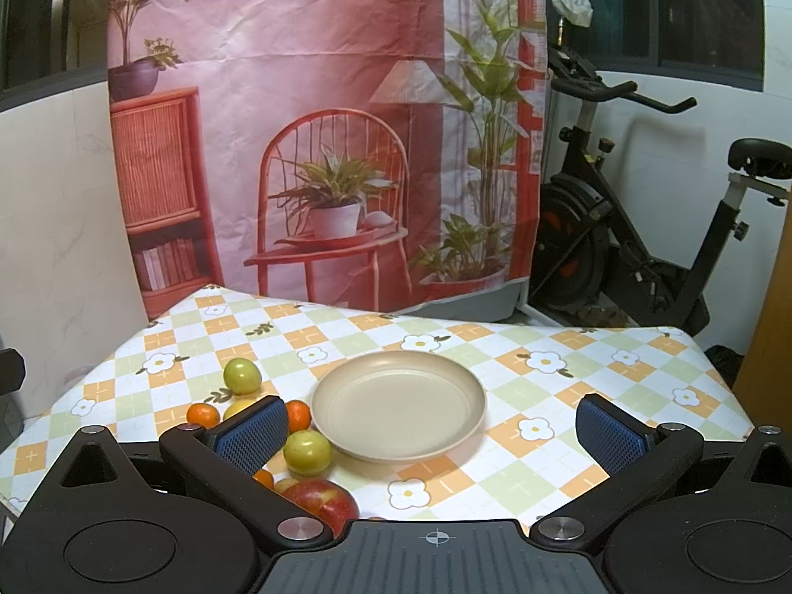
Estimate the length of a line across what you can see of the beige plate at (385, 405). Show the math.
Real size ≈ 19.5 cm
Opposite edges: (311, 406), (485, 406)
Size in the image = 485 − 311 = 174 px
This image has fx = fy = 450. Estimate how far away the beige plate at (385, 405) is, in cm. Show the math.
Distance from the camera = focal length × real size ÷ size in the image = 450 × 19.5 ÷ 174 = 50.4 cm
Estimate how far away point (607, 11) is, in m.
1.563
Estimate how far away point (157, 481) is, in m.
0.073
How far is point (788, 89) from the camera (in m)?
0.906
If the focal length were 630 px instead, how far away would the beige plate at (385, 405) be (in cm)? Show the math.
Distance from the camera = focal length × real size ÷ size in the image = 630 × 19.5 ÷ 174 = 70.6 cm
